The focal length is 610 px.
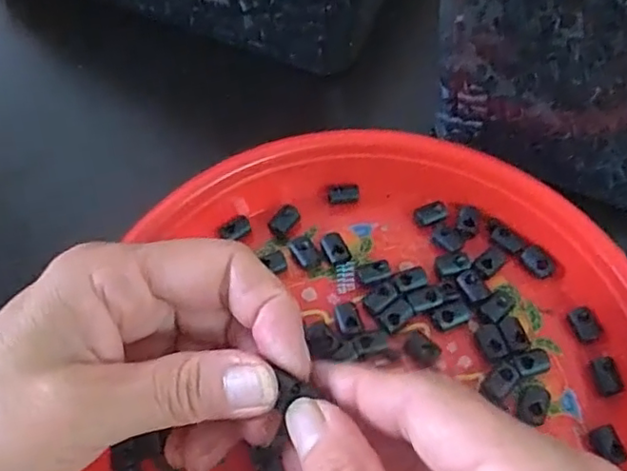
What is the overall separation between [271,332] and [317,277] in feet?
0.341

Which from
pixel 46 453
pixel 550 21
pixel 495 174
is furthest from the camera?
pixel 550 21

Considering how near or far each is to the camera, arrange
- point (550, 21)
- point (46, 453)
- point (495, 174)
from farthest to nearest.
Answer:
point (550, 21), point (495, 174), point (46, 453)

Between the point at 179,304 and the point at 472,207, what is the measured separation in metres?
0.163

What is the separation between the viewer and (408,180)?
0.978 ft

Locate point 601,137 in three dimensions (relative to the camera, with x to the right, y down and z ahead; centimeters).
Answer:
(13.7, -4.7, 28.9)

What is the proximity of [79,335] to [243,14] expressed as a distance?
0.213 meters

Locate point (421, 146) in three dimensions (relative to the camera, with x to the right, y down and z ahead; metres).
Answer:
(0.052, -0.043, 0.291)

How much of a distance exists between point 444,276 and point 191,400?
0.143m

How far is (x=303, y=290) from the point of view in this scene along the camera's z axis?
0.276 m

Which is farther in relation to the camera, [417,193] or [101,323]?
[417,193]

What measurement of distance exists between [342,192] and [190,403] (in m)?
0.152

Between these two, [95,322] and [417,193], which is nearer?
[95,322]

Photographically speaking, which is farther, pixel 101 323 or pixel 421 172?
pixel 421 172

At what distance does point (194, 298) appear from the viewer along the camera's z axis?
185 mm

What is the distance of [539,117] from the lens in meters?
0.269

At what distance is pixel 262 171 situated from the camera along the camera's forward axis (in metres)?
0.287

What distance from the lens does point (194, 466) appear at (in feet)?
0.575

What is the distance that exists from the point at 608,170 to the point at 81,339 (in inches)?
9.48

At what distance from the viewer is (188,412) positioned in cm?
17.1

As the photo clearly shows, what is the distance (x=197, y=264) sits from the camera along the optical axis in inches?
7.13

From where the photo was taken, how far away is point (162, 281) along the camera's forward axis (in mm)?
180

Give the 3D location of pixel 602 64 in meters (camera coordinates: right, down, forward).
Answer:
(0.158, -0.093, 0.331)
